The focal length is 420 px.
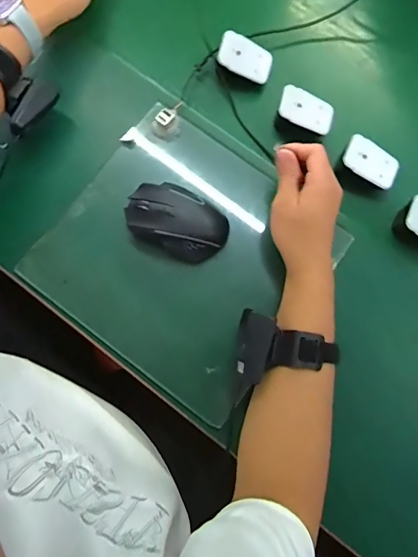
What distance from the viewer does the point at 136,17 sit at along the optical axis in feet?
2.939

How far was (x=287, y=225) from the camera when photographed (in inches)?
17.24

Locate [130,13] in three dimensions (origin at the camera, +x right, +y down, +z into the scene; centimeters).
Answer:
(-16.6, -55.8, 89.5)

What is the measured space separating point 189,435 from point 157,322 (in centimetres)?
13.9

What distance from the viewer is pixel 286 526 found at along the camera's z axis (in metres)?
0.350

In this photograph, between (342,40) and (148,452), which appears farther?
(342,40)

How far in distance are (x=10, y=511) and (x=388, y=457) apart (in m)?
0.681

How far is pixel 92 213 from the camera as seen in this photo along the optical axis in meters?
0.516

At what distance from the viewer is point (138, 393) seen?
1.852 feet

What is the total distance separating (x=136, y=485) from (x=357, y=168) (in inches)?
16.47

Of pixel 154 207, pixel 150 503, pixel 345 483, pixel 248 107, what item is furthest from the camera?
pixel 345 483

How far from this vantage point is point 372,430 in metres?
0.880

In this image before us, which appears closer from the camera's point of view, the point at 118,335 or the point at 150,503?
the point at 150,503

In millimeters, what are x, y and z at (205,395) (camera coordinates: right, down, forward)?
(-4, 130, 472)

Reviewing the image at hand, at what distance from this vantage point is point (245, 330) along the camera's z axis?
42.3 centimetres

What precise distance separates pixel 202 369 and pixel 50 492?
0.191 m

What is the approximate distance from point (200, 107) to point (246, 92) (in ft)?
0.209

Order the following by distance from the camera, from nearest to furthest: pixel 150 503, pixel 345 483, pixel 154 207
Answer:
1. pixel 150 503
2. pixel 154 207
3. pixel 345 483

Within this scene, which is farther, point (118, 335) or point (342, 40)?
point (342, 40)

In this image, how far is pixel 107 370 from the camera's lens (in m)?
0.597

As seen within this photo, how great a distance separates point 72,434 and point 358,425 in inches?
27.10

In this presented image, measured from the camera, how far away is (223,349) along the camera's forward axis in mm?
469

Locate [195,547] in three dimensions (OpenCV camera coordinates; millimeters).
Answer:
(-11, 212, 335)
